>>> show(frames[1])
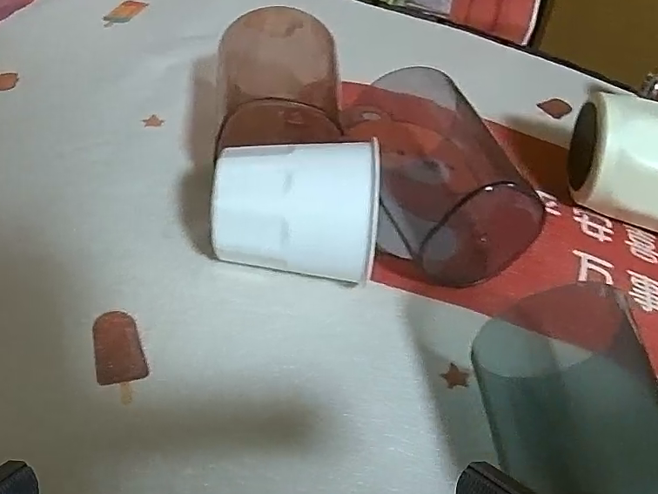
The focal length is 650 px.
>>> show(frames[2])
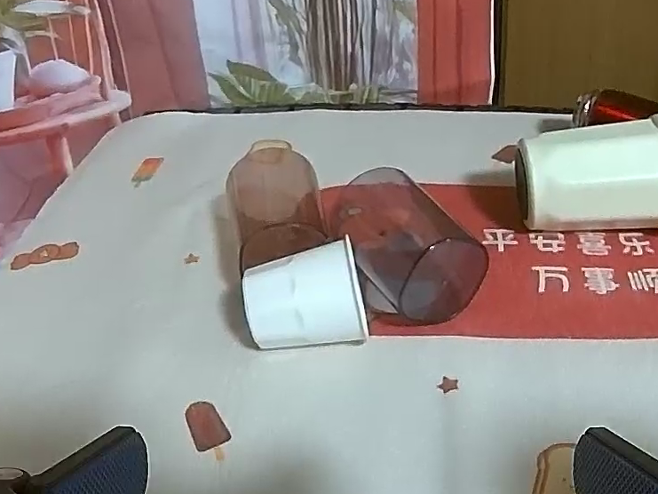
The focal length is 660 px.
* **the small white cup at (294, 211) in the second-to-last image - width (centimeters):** 7
